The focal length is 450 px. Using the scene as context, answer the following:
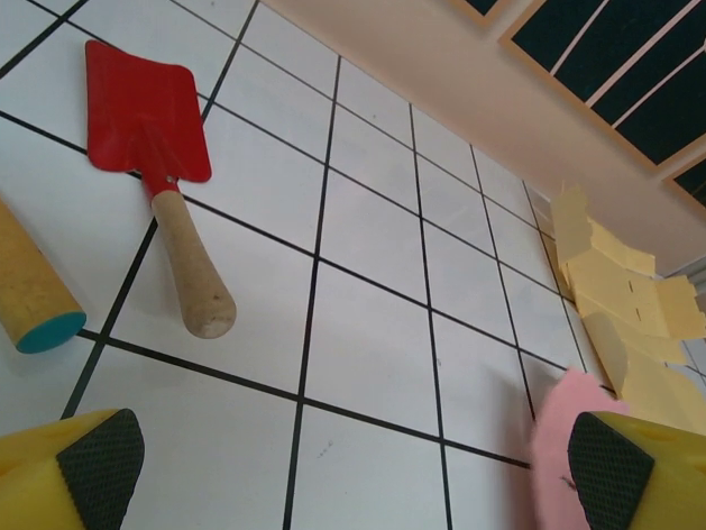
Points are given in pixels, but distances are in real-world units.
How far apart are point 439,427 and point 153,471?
170 millimetres

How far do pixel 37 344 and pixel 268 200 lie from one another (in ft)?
0.547

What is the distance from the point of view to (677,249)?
2.509 feet

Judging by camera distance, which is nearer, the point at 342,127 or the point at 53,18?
the point at 53,18

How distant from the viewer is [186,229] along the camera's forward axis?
21.6cm

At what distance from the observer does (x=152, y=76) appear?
278mm

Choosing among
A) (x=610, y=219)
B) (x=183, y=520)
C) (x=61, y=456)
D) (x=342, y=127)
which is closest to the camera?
(x=61, y=456)

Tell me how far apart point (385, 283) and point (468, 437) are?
4.63 inches

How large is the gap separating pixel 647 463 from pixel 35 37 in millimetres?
346

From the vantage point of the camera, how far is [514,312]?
40.8 centimetres

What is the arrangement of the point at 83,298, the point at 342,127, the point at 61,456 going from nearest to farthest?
1. the point at 61,456
2. the point at 83,298
3. the point at 342,127

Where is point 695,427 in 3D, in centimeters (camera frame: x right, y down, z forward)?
(36.6, 17.4, 47.2)

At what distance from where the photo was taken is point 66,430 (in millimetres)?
79

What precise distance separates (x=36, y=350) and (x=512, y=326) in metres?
0.347

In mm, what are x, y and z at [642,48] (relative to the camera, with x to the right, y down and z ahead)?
(337, -251, 517)

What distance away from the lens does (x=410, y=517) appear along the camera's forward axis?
0.760 feet

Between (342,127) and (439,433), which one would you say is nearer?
(439,433)

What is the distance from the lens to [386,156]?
0.428 meters

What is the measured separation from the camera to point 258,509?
0.191m

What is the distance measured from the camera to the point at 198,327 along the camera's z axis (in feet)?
0.597

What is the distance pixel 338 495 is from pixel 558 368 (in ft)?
0.874

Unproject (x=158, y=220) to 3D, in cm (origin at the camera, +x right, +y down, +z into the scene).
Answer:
(-9.8, -2.2, 22.4)

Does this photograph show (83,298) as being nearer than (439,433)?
Yes
